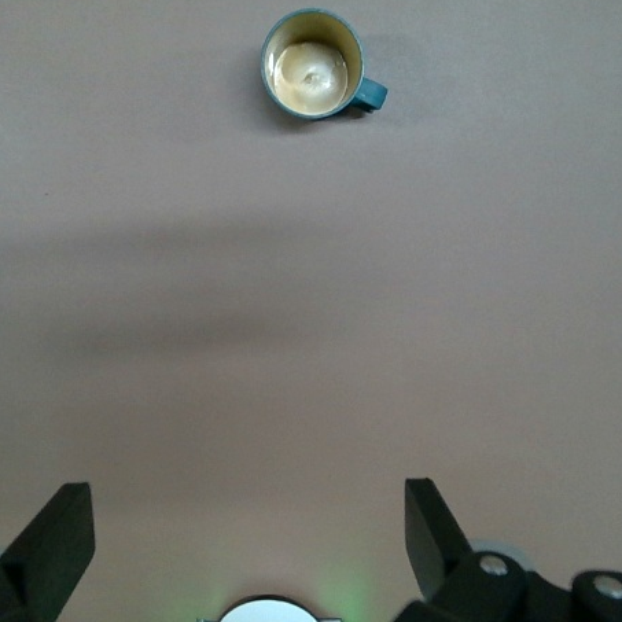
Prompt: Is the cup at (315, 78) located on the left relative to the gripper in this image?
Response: No.

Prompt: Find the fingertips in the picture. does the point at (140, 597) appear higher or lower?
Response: Lower.

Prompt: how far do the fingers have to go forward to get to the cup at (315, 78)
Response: 37cm.

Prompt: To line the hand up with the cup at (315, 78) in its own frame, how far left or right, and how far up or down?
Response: Right 4cm, up 23cm.

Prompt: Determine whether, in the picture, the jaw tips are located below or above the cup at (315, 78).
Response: Below.

